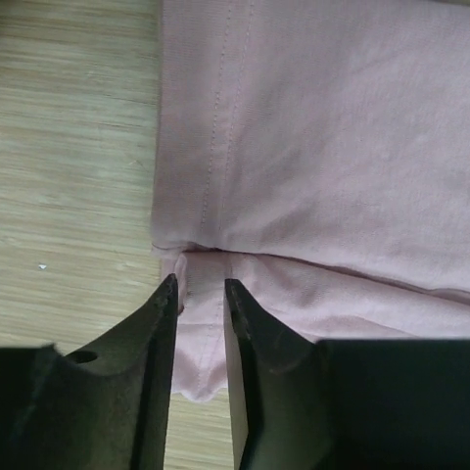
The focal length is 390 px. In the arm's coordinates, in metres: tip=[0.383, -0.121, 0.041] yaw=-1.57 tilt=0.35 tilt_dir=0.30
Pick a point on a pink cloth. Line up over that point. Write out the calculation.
Pink cloth: at (340, 159)
Going straight down, the gripper lands at: (208, 251)
Error right in the picture ≈ 0.049 m
Error up in the picture ≈ 0.044 m
Picture right, in the arm's axes = (cos(yaw), sin(yaw)) = (cos(-1.57), sin(-1.57)) = (0.001, -1.000)
Picture up, in the arm's axes = (-sin(yaw), cos(yaw)) = (1.000, 0.001)
Move = error right * picture right + error up * picture up = 0.049 * (0.001, -1.000) + 0.044 * (1.000, 0.001) = (0.044, -0.049) m
Target = tip + move = (0.383, -0.121) + (0.044, -0.049) = (0.427, -0.170) m
Length of the move = sqrt(0.044^2 + (-0.049)^2) = 0.066 m
Lined up already (within 0.02 m)? 0.066 >= 0.02, so no
